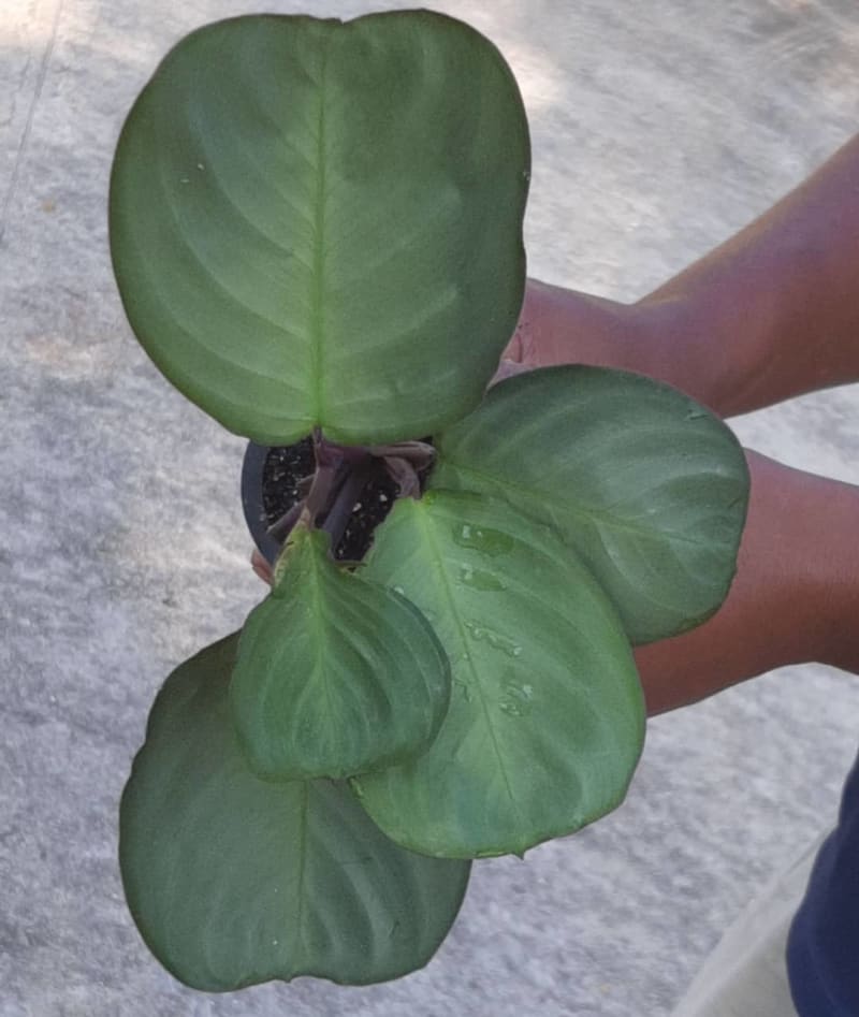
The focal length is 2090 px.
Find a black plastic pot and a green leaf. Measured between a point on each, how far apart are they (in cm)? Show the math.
Black plastic pot: pixel (275, 506), depth: about 110.7 cm
Green leaf: pixel (323, 223), depth: about 81.2 cm
Difference across the image: about 11.7 cm
Depth difference = 110.7 - 81.2 = 29.5 cm
Distance = sqrt(difference across the image^2 + depth difference^2) = sqrt(11.7^2 + 29.5^2) = 31.7 cm
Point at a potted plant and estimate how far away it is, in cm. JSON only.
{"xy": [471, 552], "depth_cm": 87.0}
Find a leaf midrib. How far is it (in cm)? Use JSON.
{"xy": [320, 244], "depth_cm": 81.6}
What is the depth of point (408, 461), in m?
0.977
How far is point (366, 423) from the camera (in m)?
0.854
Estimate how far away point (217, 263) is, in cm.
81.5
